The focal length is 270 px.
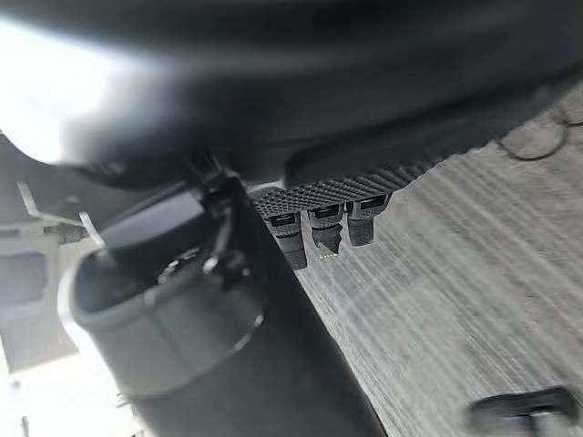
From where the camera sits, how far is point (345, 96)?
5.7 centimetres

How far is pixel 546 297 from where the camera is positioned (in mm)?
494

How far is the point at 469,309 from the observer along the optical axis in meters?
0.57

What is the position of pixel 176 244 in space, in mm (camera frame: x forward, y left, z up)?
(61, 26, -4)

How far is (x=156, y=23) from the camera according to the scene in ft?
0.13

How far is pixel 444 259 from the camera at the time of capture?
59.4cm

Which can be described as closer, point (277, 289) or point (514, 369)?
point (277, 289)

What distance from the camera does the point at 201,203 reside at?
0.198ft

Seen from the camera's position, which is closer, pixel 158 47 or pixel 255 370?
pixel 158 47

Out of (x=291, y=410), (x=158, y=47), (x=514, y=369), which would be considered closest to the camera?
(x=158, y=47)

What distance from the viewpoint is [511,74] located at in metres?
0.06

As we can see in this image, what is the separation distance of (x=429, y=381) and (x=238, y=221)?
0.73 metres

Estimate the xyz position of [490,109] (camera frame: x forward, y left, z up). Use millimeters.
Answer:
(66, -48, 28)

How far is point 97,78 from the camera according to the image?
4.6cm

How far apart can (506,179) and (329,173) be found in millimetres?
618

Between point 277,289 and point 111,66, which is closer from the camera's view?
point 111,66

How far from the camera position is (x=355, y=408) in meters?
0.07

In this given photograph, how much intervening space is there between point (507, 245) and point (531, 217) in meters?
0.06

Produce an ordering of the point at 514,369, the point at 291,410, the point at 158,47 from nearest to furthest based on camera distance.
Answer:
1. the point at 158,47
2. the point at 291,410
3. the point at 514,369

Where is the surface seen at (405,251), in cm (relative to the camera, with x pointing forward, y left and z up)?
(64.4, -26.8, -5.6)

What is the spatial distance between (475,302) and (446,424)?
0.925 ft

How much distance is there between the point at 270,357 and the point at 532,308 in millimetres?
639

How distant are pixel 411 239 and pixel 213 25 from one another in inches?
26.15
